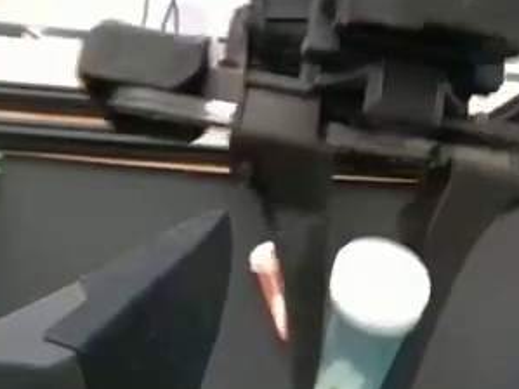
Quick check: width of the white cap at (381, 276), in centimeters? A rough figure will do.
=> Approximately 3 cm.
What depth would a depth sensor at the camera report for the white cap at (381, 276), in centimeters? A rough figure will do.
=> The camera is 15 cm from the white cap at (381, 276).
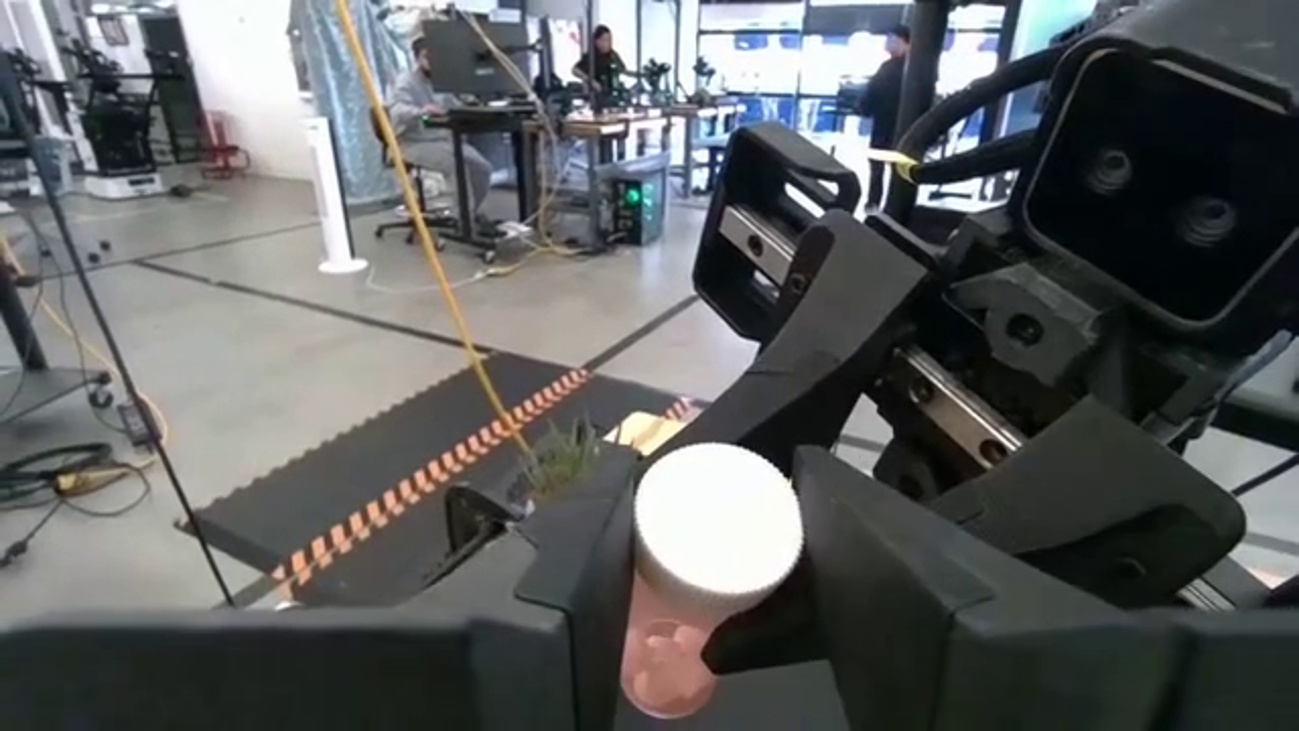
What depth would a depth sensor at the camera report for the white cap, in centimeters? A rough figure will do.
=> The camera is 9 cm from the white cap.
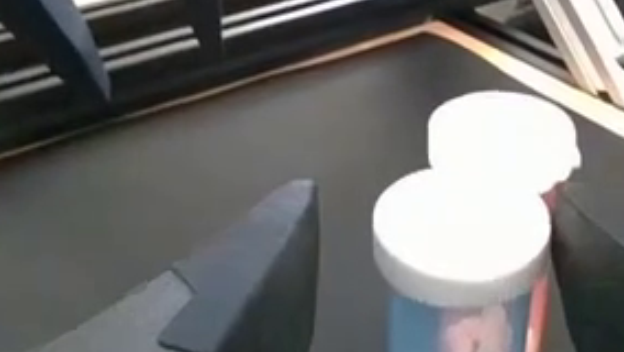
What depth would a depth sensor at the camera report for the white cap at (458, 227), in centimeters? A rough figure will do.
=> The camera is 11 cm from the white cap at (458, 227).
